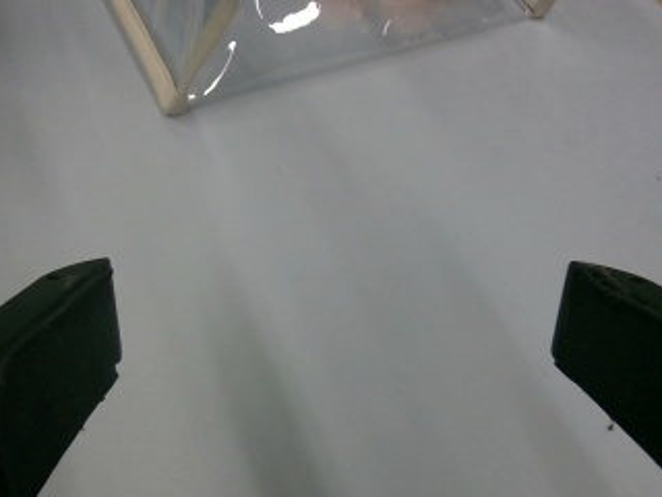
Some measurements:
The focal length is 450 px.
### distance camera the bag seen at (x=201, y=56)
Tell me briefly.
Estimated at 194 mm.

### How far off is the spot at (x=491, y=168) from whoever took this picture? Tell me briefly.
Close to 236 mm.

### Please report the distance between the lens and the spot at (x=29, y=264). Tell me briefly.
Close to 177 mm.

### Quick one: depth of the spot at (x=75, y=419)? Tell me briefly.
About 67 mm from the camera.

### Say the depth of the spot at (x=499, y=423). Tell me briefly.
180 mm or so.

